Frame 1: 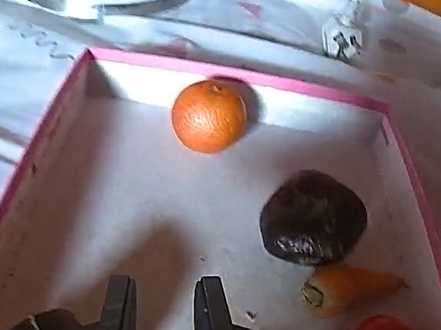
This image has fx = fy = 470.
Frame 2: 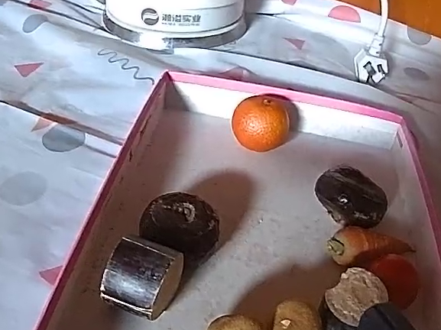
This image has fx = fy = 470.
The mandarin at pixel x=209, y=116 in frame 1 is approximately 4.0 cm in width.
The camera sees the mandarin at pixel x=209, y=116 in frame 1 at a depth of 23.3 cm.
